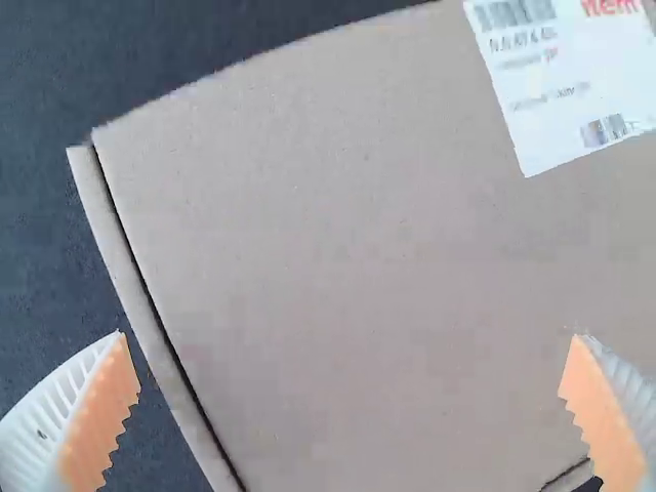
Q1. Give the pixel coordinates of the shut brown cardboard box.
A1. (338, 309)

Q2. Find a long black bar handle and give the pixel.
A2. I can't find the long black bar handle in this picture.

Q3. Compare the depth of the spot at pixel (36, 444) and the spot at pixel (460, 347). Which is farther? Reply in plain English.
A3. That's the spot at pixel (460, 347).

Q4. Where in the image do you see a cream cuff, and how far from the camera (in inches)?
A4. I can't find the cream cuff in this picture.

